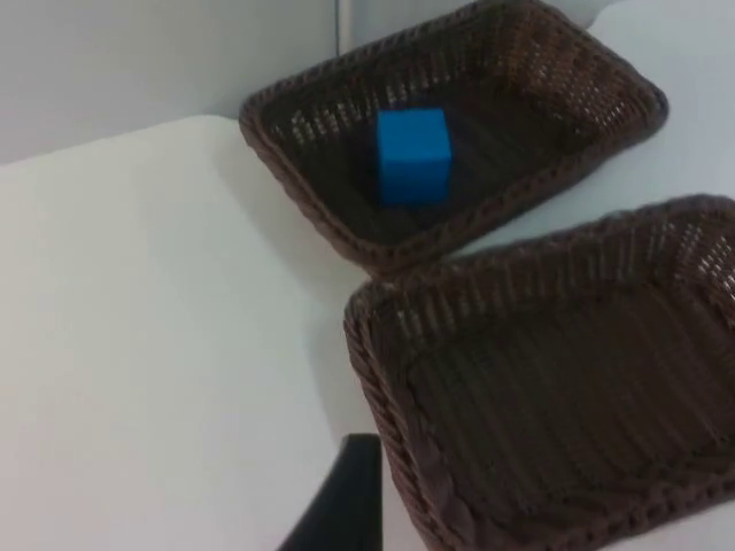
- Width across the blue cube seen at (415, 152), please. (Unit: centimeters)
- The blue cube seen at (415, 152): about 5.1 cm.
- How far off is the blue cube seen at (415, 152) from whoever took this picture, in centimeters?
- That's 50.0 cm.
